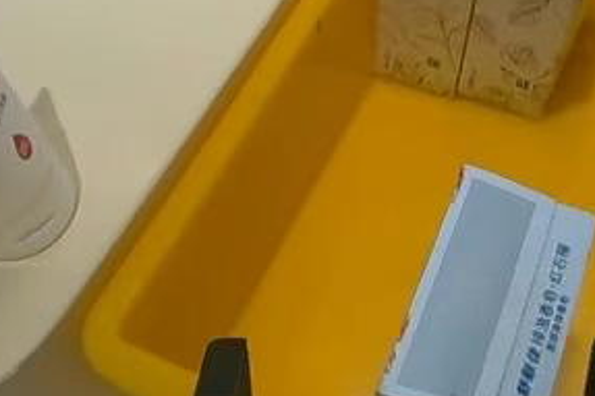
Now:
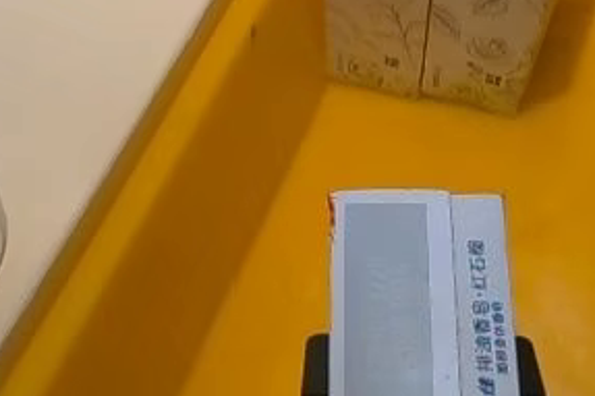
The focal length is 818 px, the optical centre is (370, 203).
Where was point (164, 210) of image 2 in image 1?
[234, 170]
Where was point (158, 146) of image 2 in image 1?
[233, 115]
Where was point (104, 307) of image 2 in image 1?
[180, 246]
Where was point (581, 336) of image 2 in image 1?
[585, 313]
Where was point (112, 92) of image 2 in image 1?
[179, 75]
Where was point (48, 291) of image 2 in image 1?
[136, 227]
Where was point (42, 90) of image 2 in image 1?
[116, 69]
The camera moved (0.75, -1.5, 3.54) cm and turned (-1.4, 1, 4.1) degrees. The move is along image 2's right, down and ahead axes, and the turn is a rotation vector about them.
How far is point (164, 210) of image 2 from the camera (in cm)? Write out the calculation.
Same point in image 1: (234, 170)
Lens distortion: small
Without the rotation = (234, 170) rotated by (1.4, -1, -4.1) degrees = (216, 160)
Parallax in x = 216 − 164 = 52 px
Pixels from centre = 216 − 370 = -154 px
Depth = (focal length × move right − pixels from centre × move ahead) ÷ parallax = (818 × 0.75 − (-154) × 3.54) ÷ 52 = (613.5 − (-545.16)) ÷ 52 = 1158.66 ÷ 52 = 22.3 cm
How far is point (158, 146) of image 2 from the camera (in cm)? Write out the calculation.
Same point in image 1: (233, 115)
Lens distortion: small
Without the rotation = (233, 115) rotated by (1.4, -1, -4.1) degrees = (211, 105)
Parallax in x = 211 − 158 = 53 px
Pixels from centre = 211 − 370 = -159 px
Depth = (focal length × move right − pixels from centre × move ahead) ÷ parallax = (818 × 0.75 − (-159) × 3.54) ÷ 53 = (613.5 − (-562.86)) ÷ 53 = 1176.36 ÷ 53 = 22.2 cm
